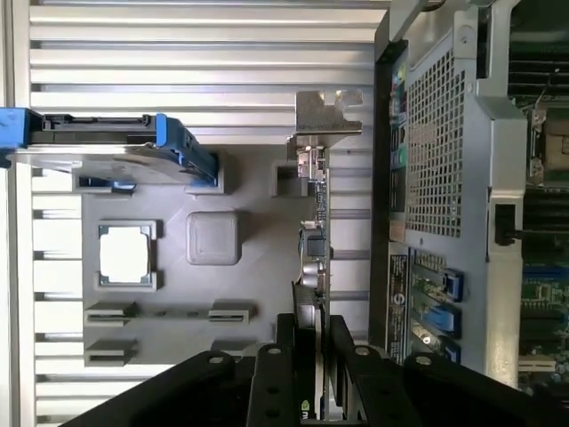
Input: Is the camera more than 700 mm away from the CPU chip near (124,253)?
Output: no
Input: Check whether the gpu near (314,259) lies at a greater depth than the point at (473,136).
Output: no
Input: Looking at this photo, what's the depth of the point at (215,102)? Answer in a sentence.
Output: Judging by eye, the point at (215,102) is 334 mm from the camera.
